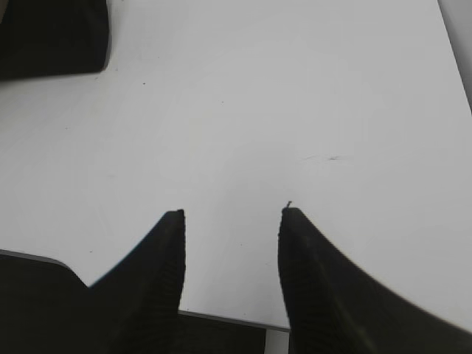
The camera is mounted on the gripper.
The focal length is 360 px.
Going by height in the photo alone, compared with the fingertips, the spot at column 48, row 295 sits lower.
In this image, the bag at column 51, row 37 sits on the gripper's left.
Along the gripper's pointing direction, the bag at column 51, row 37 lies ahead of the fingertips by 0.287 m.
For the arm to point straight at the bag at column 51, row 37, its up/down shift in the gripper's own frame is 0.038 m up.
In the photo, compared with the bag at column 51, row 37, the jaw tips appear lower.
